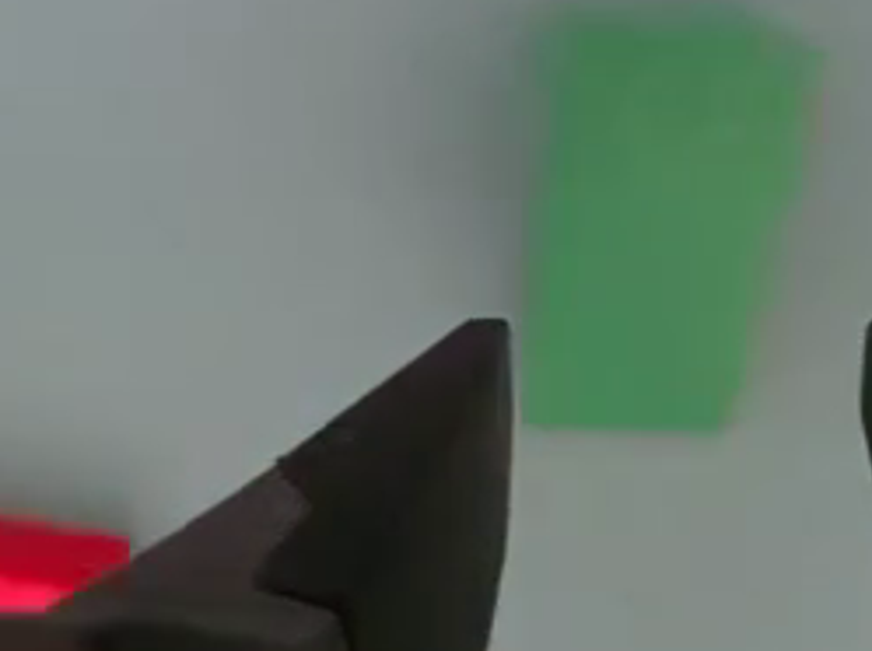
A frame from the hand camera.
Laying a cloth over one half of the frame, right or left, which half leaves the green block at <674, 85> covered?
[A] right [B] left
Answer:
[A]
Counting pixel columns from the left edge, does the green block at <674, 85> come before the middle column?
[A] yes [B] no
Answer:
[B]
